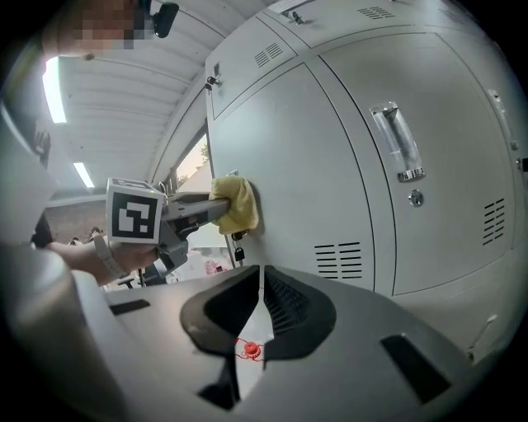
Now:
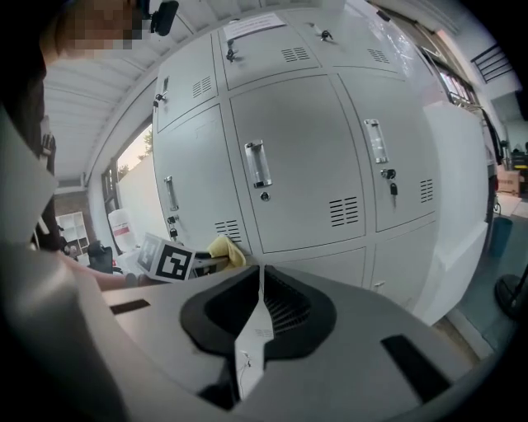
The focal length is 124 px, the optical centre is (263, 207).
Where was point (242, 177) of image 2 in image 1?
[375, 164]
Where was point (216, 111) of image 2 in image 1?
[302, 71]
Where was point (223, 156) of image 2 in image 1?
[333, 128]
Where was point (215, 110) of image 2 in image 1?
[300, 71]
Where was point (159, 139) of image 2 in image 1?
[217, 126]
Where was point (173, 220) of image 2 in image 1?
[240, 236]
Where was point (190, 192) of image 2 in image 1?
[269, 193]
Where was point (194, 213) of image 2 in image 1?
[275, 228]
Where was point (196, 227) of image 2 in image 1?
[278, 249]
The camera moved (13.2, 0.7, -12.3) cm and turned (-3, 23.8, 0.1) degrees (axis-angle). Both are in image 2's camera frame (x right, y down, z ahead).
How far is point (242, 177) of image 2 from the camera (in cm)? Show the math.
Same point in image 1: (375, 164)
Lens distortion: too large to triangulate
Estimated depth ~ 29.0 cm
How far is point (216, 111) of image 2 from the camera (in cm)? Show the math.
Same point in image 1: (302, 71)
Lens distortion: too large to triangulate
Estimated depth ~ 27.4 cm
